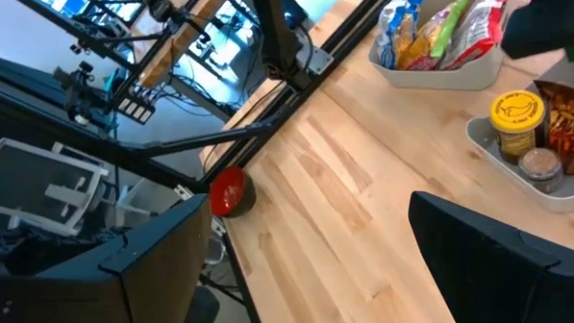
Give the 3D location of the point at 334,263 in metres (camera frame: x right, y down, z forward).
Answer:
(0.077, 0.169, 0.519)

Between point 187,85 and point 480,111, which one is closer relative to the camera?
point 480,111

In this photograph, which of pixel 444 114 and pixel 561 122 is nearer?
pixel 561 122

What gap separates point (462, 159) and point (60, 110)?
13.678 ft

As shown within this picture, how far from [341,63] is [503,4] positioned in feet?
1.105

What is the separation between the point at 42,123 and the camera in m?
0.523

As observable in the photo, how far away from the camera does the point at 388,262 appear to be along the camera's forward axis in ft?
1.524

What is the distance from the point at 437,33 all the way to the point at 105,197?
2941mm

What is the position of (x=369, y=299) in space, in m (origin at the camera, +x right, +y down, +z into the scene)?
(0.121, 0.202, 0.461)

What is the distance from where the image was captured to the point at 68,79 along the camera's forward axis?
62.25 inches

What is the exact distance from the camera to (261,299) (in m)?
0.580

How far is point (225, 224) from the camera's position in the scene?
727 millimetres

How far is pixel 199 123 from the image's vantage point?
249.7 cm

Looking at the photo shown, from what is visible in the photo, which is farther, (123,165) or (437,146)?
(123,165)

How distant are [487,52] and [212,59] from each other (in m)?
2.666

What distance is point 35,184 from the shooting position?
2117 mm

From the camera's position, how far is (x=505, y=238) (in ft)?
0.232

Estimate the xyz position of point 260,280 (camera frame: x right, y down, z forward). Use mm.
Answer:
(-51, 226, 599)

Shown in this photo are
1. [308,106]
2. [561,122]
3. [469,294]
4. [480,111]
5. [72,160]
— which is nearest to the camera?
[469,294]

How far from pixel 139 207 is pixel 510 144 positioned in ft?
9.405

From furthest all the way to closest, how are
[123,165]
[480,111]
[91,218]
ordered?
[91,218] > [123,165] > [480,111]

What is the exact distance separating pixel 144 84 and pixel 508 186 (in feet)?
5.225

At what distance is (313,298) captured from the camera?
1.692ft
